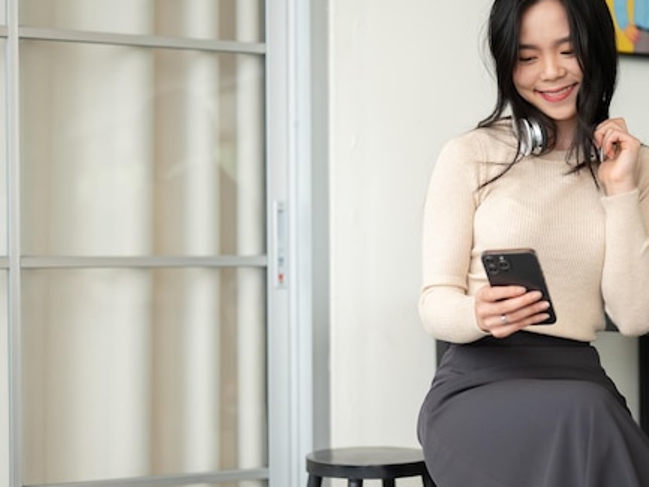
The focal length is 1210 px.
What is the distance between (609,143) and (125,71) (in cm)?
114

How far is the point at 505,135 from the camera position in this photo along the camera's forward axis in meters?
2.07

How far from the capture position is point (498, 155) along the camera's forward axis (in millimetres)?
2039

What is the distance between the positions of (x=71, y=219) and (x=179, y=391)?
0.44 m

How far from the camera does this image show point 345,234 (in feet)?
8.85

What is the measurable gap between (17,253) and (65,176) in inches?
7.6

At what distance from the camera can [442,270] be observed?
1.95 metres

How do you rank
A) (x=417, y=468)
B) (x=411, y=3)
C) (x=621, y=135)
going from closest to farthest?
(x=621, y=135) < (x=417, y=468) < (x=411, y=3)

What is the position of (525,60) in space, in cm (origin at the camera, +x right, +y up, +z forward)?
(33, 30, 199)

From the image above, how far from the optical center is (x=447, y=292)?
1.91m

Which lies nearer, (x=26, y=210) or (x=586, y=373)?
(x=586, y=373)

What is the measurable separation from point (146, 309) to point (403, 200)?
62cm

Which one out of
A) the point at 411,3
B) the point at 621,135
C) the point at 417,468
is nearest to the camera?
the point at 621,135

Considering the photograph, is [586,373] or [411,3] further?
[411,3]

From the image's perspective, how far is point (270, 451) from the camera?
2.69 metres

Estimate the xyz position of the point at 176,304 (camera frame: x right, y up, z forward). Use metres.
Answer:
(-0.32, -0.13, 2.63)

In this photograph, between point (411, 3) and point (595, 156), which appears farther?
point (411, 3)

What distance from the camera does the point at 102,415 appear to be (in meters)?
2.56

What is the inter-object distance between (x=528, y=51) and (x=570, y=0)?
105mm

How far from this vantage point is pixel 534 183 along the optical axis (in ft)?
6.58

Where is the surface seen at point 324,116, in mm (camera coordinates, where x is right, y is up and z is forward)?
(0, 283, 2693)

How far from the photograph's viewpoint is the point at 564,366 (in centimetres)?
193

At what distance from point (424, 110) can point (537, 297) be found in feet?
3.65
